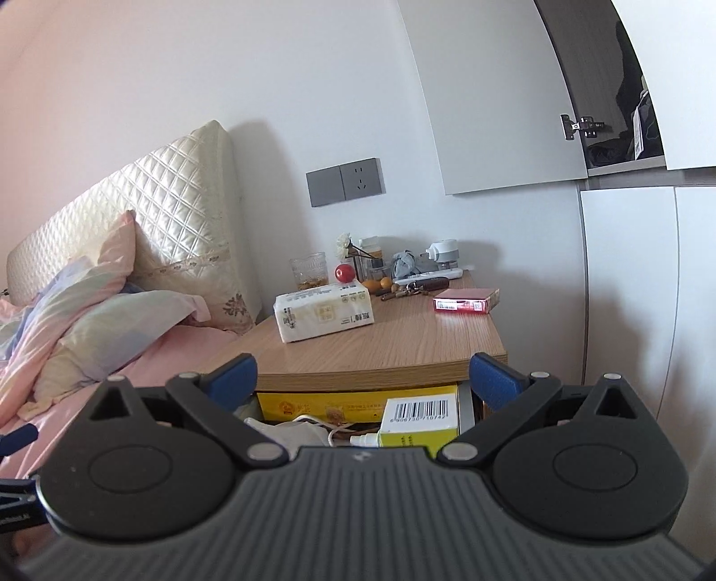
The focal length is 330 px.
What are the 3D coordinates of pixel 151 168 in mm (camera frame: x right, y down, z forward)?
(-571, -290, 729)

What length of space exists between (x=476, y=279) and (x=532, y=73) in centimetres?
52.1

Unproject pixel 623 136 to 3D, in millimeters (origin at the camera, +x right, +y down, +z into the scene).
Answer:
(573, -310, 518)

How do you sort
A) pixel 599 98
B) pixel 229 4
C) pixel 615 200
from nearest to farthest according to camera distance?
pixel 615 200 < pixel 599 98 < pixel 229 4

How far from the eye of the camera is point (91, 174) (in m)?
0.918

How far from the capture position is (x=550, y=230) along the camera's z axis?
696 millimetres

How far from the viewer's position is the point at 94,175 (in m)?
0.915

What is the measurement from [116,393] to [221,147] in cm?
81.9

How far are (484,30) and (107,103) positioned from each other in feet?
4.230

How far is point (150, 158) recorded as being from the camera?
2.414 ft

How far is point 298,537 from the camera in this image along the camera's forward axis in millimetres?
37

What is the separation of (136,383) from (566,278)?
0.931 meters

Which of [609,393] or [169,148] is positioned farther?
[169,148]

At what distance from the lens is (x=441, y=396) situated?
22.8 cm

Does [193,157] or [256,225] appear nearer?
[193,157]

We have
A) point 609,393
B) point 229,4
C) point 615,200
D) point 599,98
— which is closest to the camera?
point 609,393

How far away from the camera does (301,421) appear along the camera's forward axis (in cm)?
41.9

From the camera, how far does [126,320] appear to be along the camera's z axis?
50.3cm

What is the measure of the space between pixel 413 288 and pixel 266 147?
0.521 m

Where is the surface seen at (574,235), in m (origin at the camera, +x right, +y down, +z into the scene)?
(0.508, -0.098, 0.684)

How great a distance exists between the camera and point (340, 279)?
518 mm

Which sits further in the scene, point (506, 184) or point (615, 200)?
point (506, 184)

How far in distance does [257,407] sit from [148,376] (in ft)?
0.695
